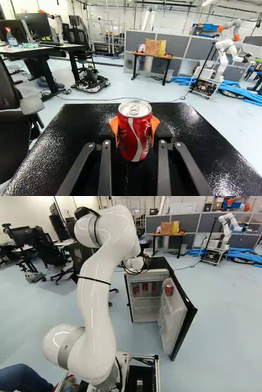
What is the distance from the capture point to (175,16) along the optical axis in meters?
5.589

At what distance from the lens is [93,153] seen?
115 mm

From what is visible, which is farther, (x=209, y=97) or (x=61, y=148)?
(x=209, y=97)

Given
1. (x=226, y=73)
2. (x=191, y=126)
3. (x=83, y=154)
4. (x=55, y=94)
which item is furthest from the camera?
(x=226, y=73)

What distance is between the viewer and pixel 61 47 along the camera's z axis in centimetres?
144.7

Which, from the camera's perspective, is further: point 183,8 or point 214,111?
point 183,8

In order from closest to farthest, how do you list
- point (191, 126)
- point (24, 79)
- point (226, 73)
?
1. point (191, 126)
2. point (24, 79)
3. point (226, 73)

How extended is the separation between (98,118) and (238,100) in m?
3.335

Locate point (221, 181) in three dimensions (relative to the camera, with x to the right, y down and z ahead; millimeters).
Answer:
(161, 148, 174)

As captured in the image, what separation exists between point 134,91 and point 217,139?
201.2cm

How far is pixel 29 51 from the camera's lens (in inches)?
46.55

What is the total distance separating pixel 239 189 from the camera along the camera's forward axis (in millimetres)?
164

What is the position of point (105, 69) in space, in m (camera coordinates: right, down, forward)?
(-1.027, -1.144, 3.407)

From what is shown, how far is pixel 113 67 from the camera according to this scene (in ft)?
12.382

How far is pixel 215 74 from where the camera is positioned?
7.038ft

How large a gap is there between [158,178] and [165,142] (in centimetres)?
4.8

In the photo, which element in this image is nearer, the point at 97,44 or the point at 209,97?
the point at 209,97

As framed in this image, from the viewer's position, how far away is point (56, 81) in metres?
2.266

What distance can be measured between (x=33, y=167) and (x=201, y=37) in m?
3.286

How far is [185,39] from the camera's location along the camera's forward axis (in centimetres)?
241.5

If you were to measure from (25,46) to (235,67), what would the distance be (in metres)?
4.498

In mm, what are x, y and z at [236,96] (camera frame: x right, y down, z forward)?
(2530, -134, 2380)

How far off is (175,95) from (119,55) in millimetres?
4960
